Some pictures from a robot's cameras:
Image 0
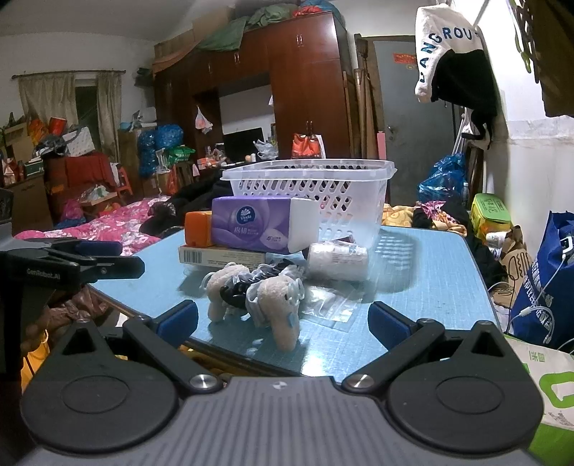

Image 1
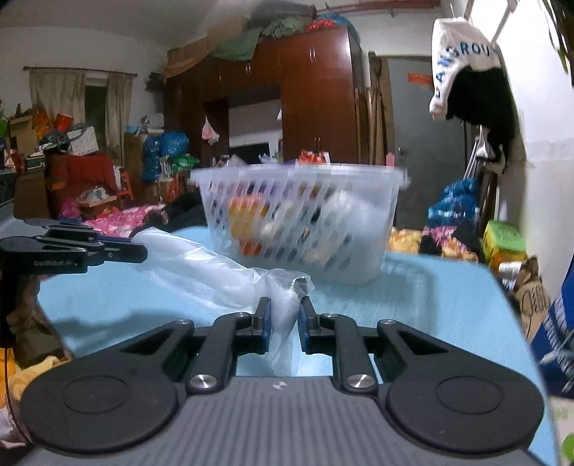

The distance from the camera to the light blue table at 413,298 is 0.26 metres.
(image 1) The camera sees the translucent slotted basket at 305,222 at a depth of 0.30 metres.
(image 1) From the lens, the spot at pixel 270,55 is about 2.40 metres away.
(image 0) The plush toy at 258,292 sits 0.21 metres from the camera.
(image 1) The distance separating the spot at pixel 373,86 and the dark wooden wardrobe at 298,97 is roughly 0.88 metres.
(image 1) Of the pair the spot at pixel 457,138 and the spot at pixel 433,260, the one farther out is the spot at pixel 457,138.
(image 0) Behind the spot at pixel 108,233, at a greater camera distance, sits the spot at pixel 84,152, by 1.02 metres.
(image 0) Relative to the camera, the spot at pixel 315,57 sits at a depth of 2.20 metres.
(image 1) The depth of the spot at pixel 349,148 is 2.36 metres.
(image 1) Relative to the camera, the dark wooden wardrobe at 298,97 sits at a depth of 2.43 metres.
